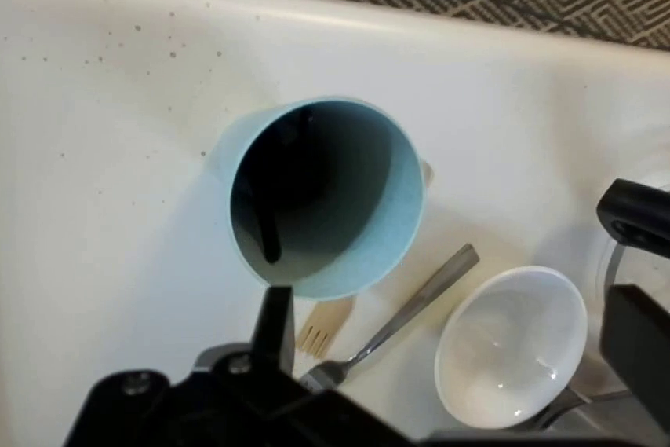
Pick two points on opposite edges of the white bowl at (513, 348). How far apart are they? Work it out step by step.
True size ≈ 13.6 cm
Edge pixels: (447, 411), (573, 285)
Size in the image = √((573 - 447)² + (411 - 285)²) = 178 px
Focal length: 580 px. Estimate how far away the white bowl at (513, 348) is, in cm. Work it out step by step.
Distance = focal length × true size / size in the image = 580 × 13.6 / 178 = 44.3 cm
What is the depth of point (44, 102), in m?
0.305
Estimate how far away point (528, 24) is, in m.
1.435
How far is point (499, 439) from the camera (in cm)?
9.6
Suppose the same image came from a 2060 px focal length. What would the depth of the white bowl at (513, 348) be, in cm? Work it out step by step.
Distance = focal length × true size / size in the image = 2060 × 13.6 / 178 = 157.4 cm
